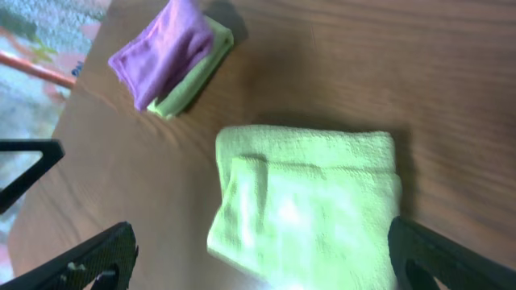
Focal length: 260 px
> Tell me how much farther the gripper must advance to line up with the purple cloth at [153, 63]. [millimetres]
305 mm
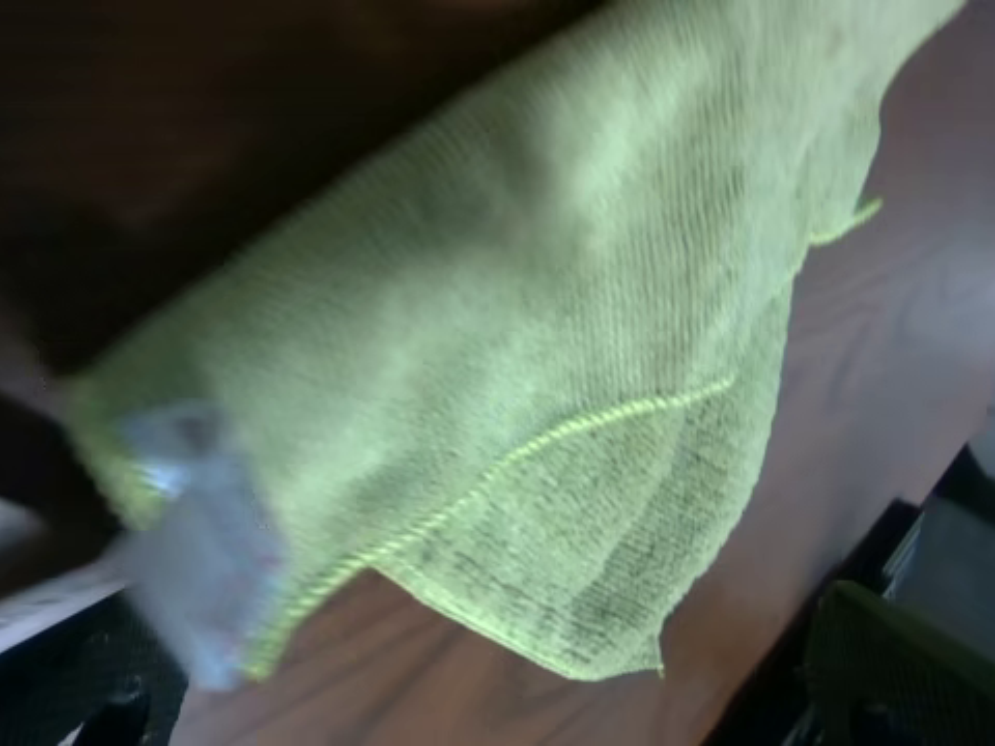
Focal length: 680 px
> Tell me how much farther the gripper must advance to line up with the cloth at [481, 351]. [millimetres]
44 mm
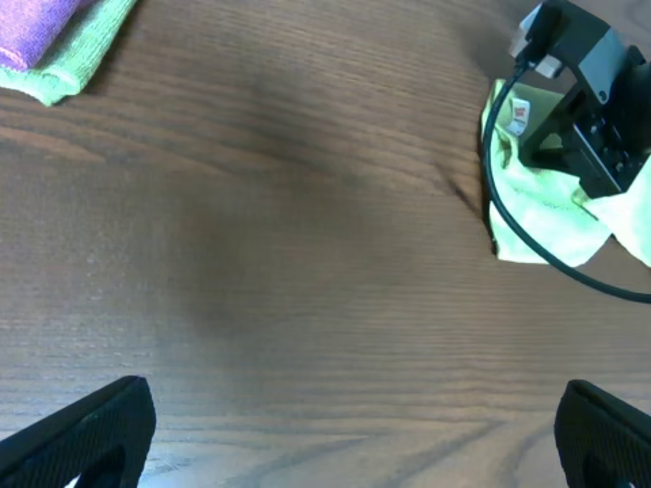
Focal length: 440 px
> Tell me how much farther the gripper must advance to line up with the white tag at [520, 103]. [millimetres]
352 mm
